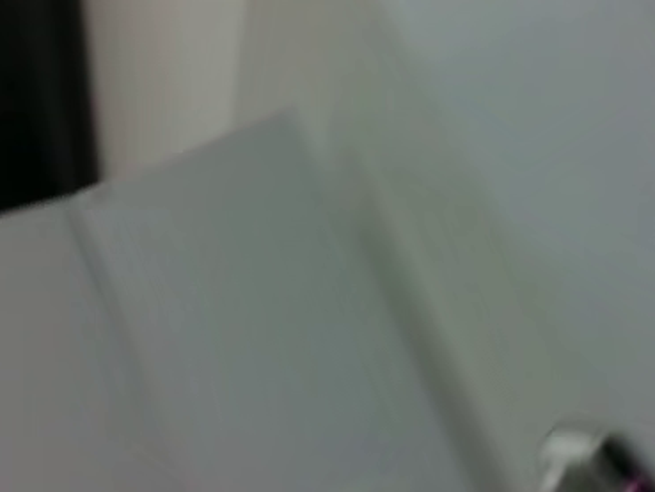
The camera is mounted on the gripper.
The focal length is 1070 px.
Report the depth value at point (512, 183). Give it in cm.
about 107.5 centimetres
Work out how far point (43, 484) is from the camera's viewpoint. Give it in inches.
about 58.1 inches
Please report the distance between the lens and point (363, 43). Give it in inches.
about 51.5 inches
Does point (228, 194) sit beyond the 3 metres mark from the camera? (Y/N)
N
